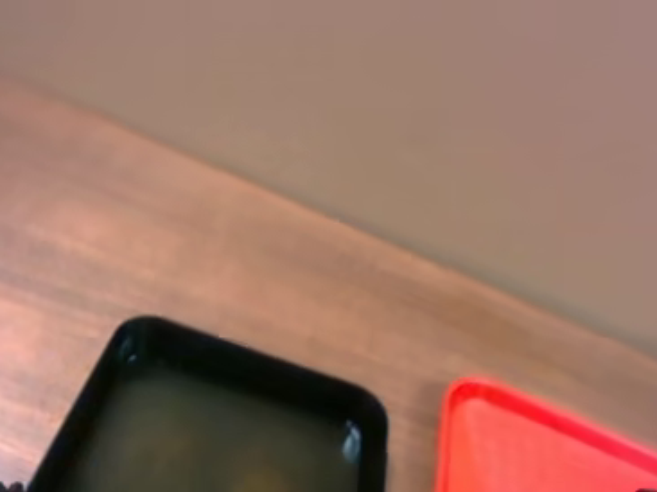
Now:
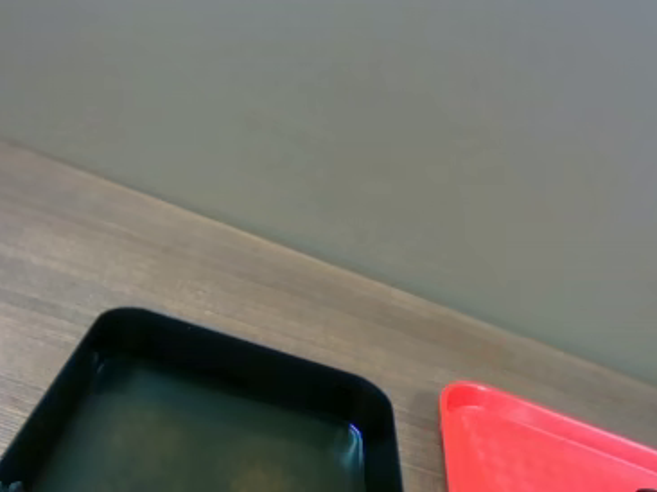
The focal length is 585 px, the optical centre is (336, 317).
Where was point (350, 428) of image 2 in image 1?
[351, 430]
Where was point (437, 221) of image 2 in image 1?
[469, 196]
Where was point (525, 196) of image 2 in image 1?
[563, 177]
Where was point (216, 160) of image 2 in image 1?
[246, 122]
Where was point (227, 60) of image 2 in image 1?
[258, 20]
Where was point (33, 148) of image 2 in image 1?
[66, 100]
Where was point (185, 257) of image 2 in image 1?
[211, 231]
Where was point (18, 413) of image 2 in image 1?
[47, 417]
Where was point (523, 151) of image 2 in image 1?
[566, 131]
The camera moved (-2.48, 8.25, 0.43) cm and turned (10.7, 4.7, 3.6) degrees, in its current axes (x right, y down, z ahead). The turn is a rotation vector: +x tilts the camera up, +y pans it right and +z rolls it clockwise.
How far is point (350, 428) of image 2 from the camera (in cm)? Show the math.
Same point in image 1: (351, 430)
Lens distortion: small
Corrected for the turn = (351, 430) rotated by (-10.7, -4.7, -3.6) degrees = (313, 549)
Shift in y = 549 − 428 = 121 px
Pixels from centre = 549 − 317 = 232 px
Depth = (focal length × move down − pixels from centre × move ahead) ÷ shift = (585 × 8.25 − 232 × 0.43) ÷ 121 = (4826.25 − 99.76) ÷ 121 = 4726.49 ÷ 121 = 39.1 cm
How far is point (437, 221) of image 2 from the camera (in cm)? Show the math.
Same point in image 1: (469, 196)
Lens distortion: small
Corrected for the turn = (469, 196) rotated by (-10.7, -4.7, -3.6) degrees = (413, 302)
Shift in y = 302 − 221 = 81 px
Pixels from centre = 302 − 317 = -15 px
Depth = (focal length × move down − pixels from centre × move ahead) ÷ shift = (585 × 8.25 − (-15) × 0.43) ÷ 81 = (4826.25 − (-6.45)) ÷ 81 = 4832.7 ÷ 81 = 59.7 cm
